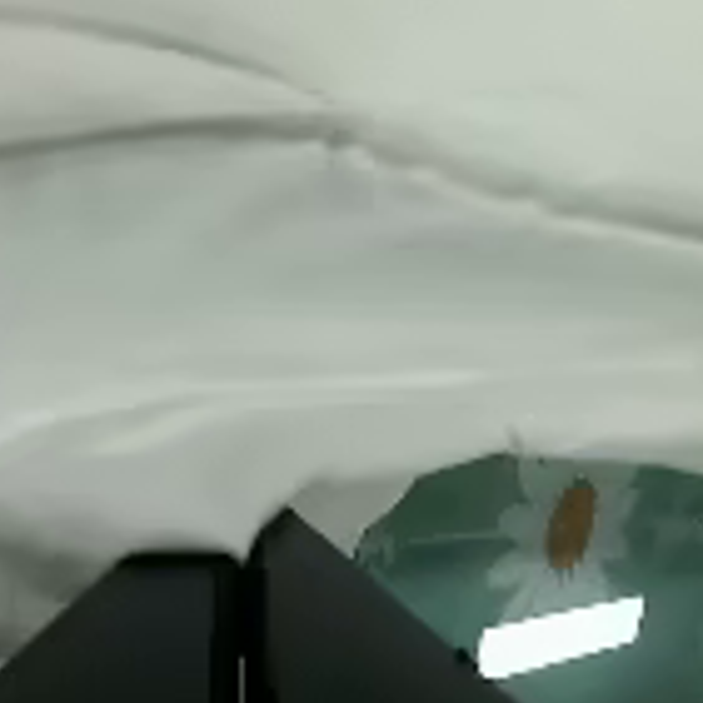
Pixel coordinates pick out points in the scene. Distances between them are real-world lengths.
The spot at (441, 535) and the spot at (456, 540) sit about 1 cm from each other.
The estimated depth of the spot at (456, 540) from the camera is 43 cm.
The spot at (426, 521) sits 41 cm from the camera.
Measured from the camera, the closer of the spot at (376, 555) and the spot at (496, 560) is the spot at (376, 555).
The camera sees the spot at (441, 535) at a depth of 42 cm.
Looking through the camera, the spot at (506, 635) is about 47 cm away.
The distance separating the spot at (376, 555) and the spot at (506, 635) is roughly 10 cm.
